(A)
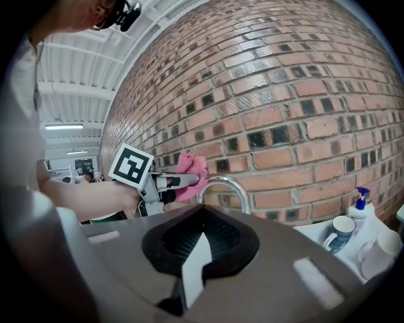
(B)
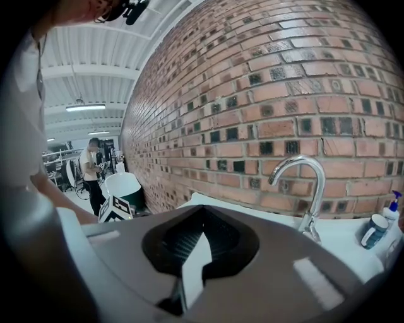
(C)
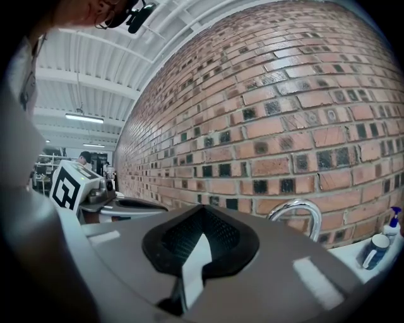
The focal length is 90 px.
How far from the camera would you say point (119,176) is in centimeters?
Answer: 220.7
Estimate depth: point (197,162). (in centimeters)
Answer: 41.9
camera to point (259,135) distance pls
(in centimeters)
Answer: 26.9
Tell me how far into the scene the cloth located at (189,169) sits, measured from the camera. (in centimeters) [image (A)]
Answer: 24.4
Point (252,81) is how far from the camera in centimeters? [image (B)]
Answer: 25.4
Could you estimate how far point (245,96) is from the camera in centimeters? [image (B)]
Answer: 28.3
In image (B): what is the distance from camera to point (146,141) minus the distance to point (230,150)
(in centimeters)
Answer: 63.5
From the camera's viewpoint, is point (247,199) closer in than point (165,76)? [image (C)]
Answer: Yes
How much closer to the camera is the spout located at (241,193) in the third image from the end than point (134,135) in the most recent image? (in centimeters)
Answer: 100.8
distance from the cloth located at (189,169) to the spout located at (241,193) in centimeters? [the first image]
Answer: 14.1
